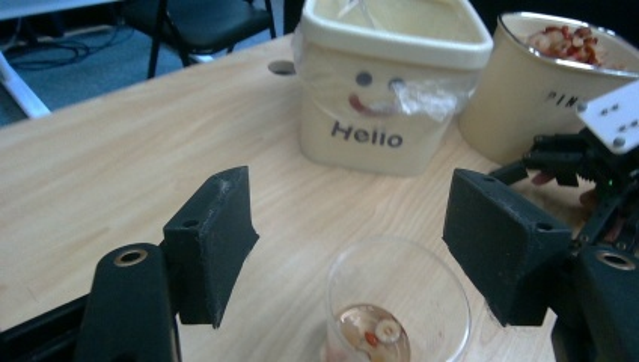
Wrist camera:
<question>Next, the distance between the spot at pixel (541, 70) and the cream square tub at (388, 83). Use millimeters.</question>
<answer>Approx. 159 mm</answer>
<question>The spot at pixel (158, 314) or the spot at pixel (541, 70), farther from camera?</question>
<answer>The spot at pixel (541, 70)</answer>
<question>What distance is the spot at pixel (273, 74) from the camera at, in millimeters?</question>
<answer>Approx. 475 mm</answer>
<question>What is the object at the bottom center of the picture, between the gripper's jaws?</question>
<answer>It is a clear cup with a little liquid and some small pieces in the bottom.</answer>
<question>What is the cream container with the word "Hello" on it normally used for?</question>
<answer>It is normally used for holding things, such as trash.</answer>
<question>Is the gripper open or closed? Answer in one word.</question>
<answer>Open</answer>
